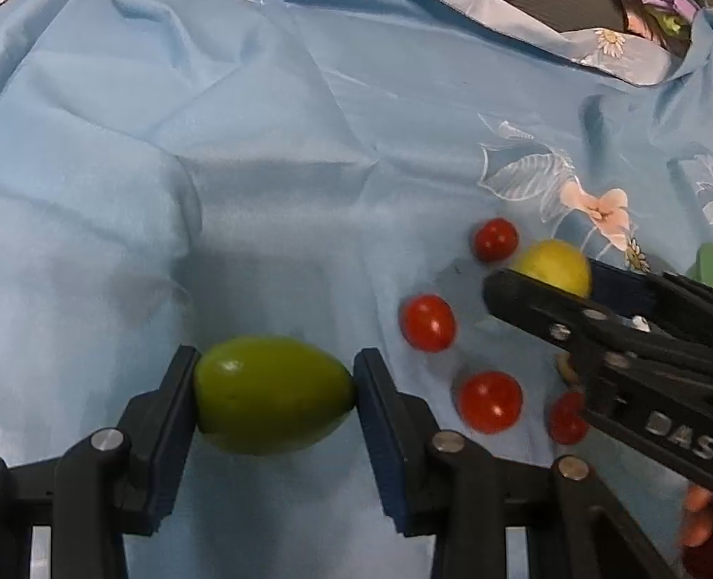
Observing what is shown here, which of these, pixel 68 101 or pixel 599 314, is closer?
pixel 599 314

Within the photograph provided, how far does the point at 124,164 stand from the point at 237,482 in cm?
14.6

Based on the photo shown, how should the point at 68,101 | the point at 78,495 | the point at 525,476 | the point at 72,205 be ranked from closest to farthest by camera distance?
the point at 78,495
the point at 525,476
the point at 72,205
the point at 68,101

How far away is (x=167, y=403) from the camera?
0.283ft

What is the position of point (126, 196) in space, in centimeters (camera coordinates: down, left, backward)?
(-3.9, 9.8, -16.2)

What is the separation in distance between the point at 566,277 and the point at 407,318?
3.21 inches

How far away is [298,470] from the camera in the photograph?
0.162m

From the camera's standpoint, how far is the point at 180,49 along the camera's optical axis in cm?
25.2

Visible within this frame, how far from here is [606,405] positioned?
0.094 metres

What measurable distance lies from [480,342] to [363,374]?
0.138 m

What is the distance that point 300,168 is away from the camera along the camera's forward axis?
21.1cm

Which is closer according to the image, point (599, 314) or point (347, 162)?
point (599, 314)

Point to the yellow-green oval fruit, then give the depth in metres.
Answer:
(273, 395), 0.099 metres

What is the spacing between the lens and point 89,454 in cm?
6.5

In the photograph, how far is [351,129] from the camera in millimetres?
245

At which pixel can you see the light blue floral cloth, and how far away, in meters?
(115,158), 0.168 meters

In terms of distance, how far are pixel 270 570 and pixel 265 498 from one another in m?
0.030

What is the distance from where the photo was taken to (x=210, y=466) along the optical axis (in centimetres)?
14.8

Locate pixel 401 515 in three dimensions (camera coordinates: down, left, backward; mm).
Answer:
(42, -10, -73)
